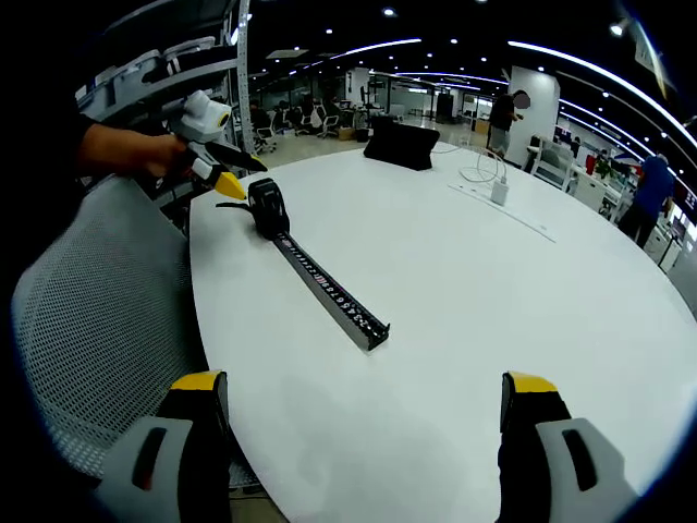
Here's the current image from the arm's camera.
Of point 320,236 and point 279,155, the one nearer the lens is point 320,236.
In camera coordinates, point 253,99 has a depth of 4.06 m.
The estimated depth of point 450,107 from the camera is 4.77 m.
